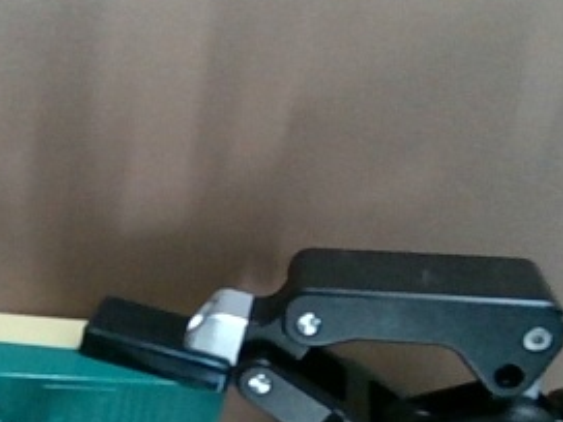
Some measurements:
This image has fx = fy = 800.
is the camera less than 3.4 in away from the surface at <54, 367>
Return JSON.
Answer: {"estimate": false}
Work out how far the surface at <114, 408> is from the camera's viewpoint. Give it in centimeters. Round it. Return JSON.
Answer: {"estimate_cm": 18}
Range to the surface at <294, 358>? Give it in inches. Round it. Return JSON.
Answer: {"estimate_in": 7}
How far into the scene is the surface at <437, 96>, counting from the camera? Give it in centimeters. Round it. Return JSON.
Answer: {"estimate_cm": 22}
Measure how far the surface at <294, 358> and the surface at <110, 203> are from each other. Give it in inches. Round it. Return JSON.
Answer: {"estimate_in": 2}
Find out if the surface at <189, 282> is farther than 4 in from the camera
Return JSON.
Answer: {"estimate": true}
